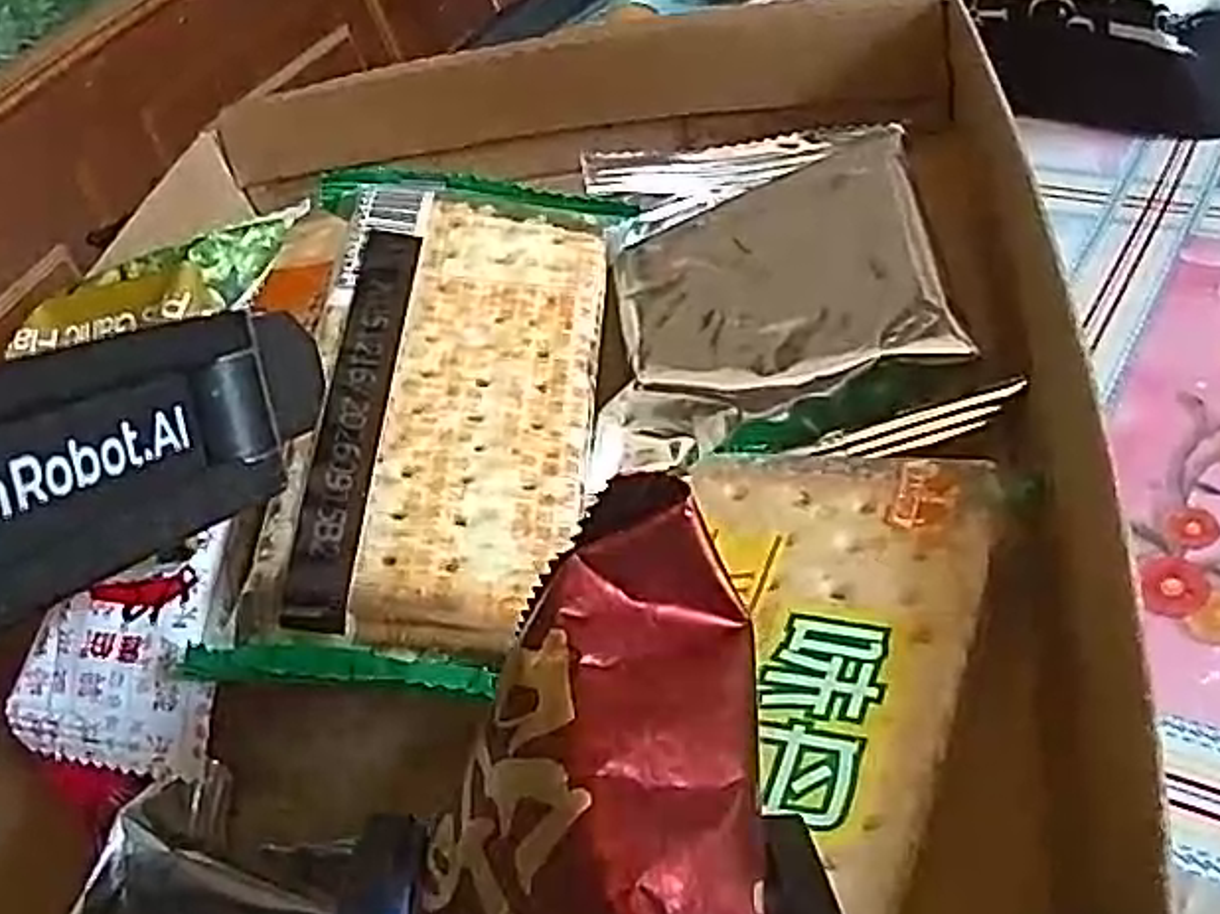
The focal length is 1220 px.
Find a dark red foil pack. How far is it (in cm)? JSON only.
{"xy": [595, 867], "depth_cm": 9.4}
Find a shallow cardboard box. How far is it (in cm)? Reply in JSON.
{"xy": [1045, 913], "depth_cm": 12.9}
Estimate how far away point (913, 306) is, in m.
0.191
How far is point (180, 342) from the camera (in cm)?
9.7
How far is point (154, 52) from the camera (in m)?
1.028
